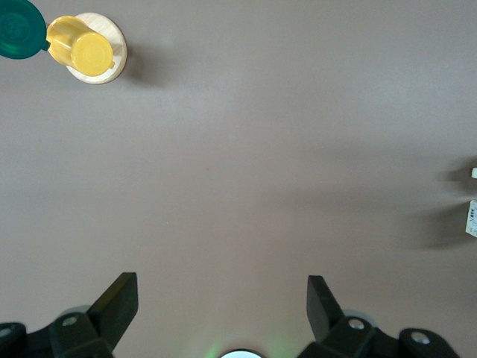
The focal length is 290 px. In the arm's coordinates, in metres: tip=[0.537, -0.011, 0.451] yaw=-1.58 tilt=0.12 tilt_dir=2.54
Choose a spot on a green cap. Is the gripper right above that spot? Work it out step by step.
Green cap: at (22, 22)
Where the gripper would land: (250, 171)
Gap right in the image ≈ -0.237 m
Gap up in the image ≈ 0.208 m
Image right, in the arm's axes = (cos(yaw), sin(yaw)) = (cos(-1.58), sin(-1.58)) = (-0.009, -1.000)
Image up, in the arm's axes = (-sin(yaw), cos(yaw)) = (1.000, -0.009)
Move = gap right · image right + gap up · image up = -0.237 · (-0.009, -1.000) + 0.208 · (1.000, -0.009) = (0.210, 0.235) m
New position = tip + move = (0.537, -0.011) + (0.210, 0.235) = (0.747, 0.224) m
Length of the move = √(0.210² + 0.235²) = 0.315 m
Lined up (within 0.02 m)? 0.315 ≥ 0.02, so no
